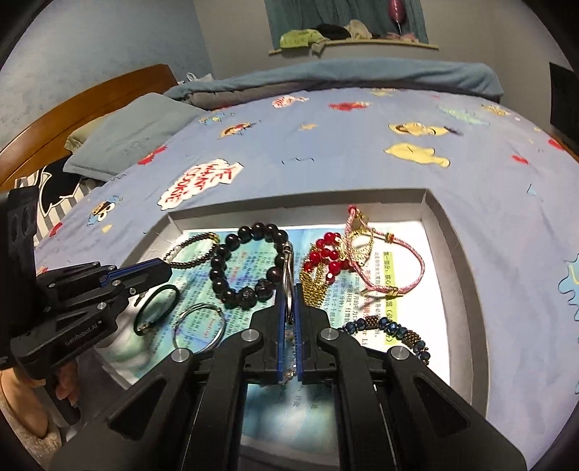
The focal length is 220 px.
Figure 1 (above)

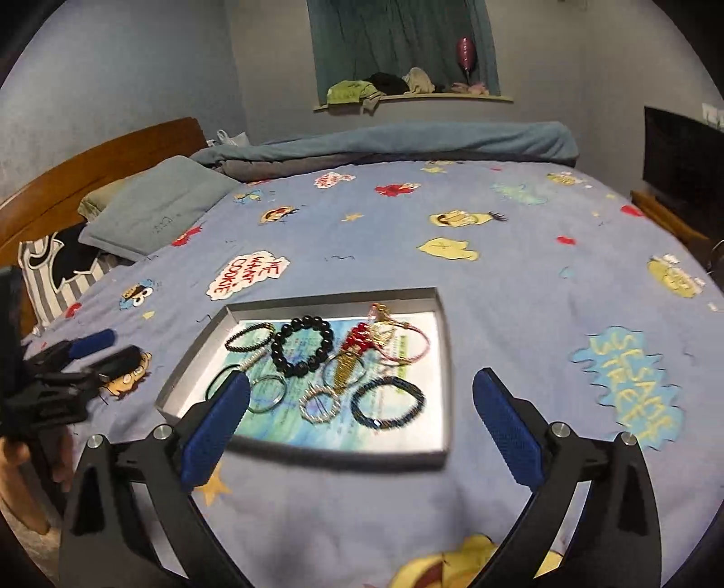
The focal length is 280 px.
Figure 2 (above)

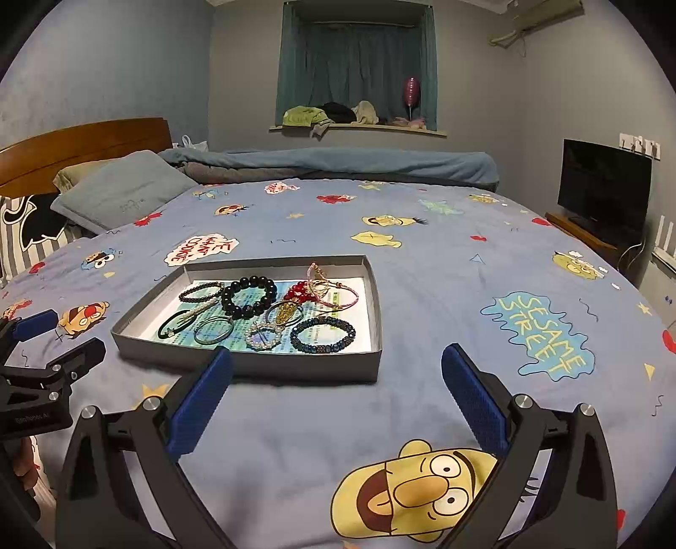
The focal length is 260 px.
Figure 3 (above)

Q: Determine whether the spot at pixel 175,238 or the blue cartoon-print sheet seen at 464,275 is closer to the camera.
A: the blue cartoon-print sheet seen at 464,275
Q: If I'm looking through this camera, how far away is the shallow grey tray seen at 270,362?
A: 19.5 centimetres
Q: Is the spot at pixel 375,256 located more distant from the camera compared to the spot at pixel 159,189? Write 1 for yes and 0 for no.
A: 0
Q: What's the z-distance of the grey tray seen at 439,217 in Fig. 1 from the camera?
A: 13.6 centimetres
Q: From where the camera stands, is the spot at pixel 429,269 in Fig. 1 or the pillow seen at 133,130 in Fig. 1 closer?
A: the spot at pixel 429,269 in Fig. 1
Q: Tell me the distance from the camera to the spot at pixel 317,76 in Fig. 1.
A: 81.7 centimetres
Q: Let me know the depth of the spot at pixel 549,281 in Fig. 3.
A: 32.8 centimetres
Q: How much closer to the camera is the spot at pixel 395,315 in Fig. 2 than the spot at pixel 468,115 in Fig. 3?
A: 149.6 centimetres
